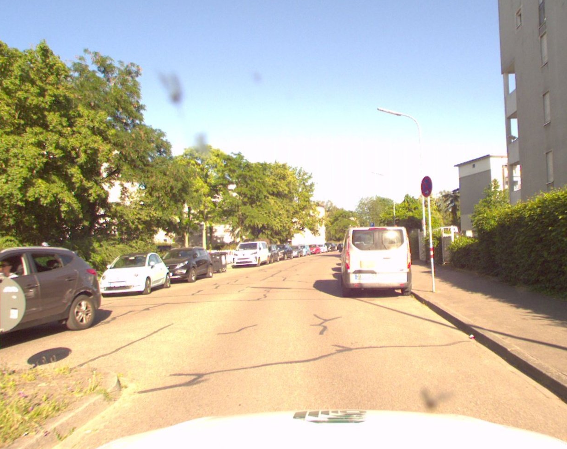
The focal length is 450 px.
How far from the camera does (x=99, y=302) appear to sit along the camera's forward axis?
32.4ft

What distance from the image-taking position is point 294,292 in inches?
552

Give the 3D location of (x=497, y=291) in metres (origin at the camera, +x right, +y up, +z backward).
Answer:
(5.44, -1.69, -10.89)

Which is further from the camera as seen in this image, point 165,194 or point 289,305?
point 165,194

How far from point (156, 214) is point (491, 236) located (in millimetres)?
17876

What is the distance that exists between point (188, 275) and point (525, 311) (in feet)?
50.4

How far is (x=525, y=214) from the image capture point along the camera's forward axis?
1151cm

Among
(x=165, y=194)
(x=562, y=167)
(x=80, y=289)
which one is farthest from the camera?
(x=165, y=194)

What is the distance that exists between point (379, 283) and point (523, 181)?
50.4ft

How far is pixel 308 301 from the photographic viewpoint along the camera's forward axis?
11723 mm

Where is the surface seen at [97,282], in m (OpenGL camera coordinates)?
(-3.82, -1.19, -9.62)

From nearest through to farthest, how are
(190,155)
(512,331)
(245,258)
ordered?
(512,331) → (245,258) → (190,155)

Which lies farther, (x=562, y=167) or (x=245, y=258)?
(x=245, y=258)

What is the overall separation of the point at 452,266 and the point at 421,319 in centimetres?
1221

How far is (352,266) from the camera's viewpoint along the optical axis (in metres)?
12.0

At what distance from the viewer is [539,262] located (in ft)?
33.5

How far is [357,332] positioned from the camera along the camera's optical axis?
7.55 meters

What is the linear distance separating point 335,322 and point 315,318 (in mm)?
675

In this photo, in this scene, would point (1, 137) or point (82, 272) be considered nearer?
point (82, 272)

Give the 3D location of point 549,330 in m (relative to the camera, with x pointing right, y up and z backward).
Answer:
(3.95, -1.56, -6.28)

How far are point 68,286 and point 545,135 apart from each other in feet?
66.9

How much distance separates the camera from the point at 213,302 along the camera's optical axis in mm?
12295

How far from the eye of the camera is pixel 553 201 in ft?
32.8
